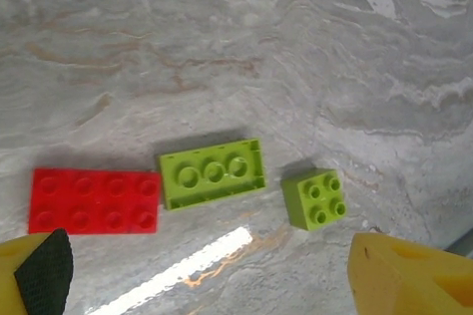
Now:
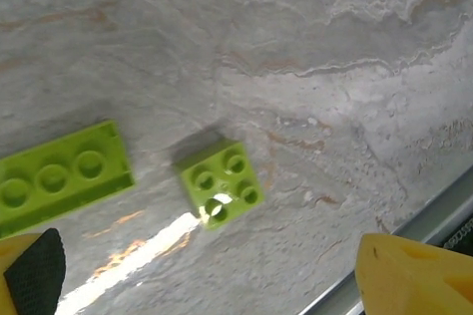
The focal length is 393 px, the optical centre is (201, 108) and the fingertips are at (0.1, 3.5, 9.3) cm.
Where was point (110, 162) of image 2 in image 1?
[250, 168]
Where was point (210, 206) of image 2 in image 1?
[313, 211]
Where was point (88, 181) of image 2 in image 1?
[235, 179]
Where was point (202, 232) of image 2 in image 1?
[293, 236]
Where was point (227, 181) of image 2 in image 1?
[324, 197]
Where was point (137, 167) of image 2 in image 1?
[265, 176]
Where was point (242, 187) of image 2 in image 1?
[335, 202]
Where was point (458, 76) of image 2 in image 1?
[468, 154]
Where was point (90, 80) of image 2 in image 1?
[238, 109]
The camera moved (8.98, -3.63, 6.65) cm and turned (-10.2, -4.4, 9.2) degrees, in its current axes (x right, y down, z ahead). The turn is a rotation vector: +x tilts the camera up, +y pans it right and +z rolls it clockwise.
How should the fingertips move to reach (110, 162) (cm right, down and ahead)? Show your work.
Same point in image 1: (250, 168)
Lens distortion: small
Corrected for the turn = (250, 168) rotated by (10.2, 4.4, -9.2) degrees = (284, 87)
Shift in x = 284 - 110 = 174 px
Pixels from centre = 284 - 201 = 83 px
Depth = (focal length × move right - pixels from centre × move ahead) / shift = (393 × 8.98 - 83 × 6.65) / 174 = (3529.14 - 551.95) / 174 = 2977.19 / 174 = 17.1 cm
Right of the camera = (x - centre x) × depth / focal length = (110 - 201) × 17.1 / 393 = -4.0 cm
Down from the camera = (y - centre y) × depth / focal length = (162 - 108) × 17.1 / 393 = 2.3 cm
From the fingertips = (right, down, depth) - fingertips = (-4.0, 2.3, 17.1) - (0.1, 3.5, 9.3) = (-4.1, -1.2, 7.8) cm
Is that point where the fingertips would close? no
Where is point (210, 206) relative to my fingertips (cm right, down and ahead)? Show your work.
Same point in image 1: (313, 211)
Lens distortion: small
Corrected for the turn = (313, 211) rotated by (10.2, 4.4, -9.2) degrees = (353, 119)
Shift in x = 353 - 210 = 143 px
Pixels from centre = 353 - 201 = 152 px
Depth = (focal length × move right - pixels from centre × move ahead) / shift = (393 × 8.98 - 152 × 6.65) / 143 = (3529.14 - 1010.8) / 143 = 2518.34 / 143 = 17.6 cm
Right of the camera = (x - centre x) × depth / focal length = (210 - 201) × 17.6 / 393 = 0.4 cm
Down from the camera = (y - centre y) × depth / focal length = (206 - 108) × 17.6 / 393 = 4.4 cm
From the fingertips = (right, down, depth) - fingertips = (0.4, 4.4, 17.6) - (0.1, 3.5, 9.3) = (0.3, 0.9, 8.3) cm
Is that point where the fingertips would close? no
